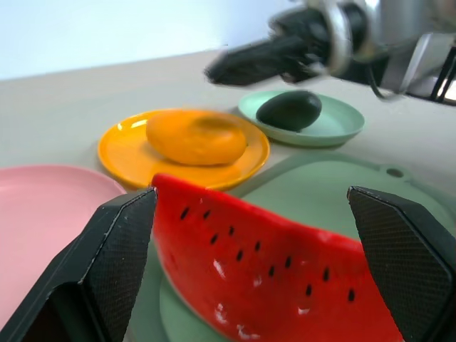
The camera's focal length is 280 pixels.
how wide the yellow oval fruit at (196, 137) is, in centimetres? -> Approximately 6.3 centimetres
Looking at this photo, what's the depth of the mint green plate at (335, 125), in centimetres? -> Approximately 43.2 centimetres
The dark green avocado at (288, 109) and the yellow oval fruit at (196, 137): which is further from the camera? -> The dark green avocado
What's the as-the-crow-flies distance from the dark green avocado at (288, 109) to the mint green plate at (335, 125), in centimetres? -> Approximately 9.2 centimetres
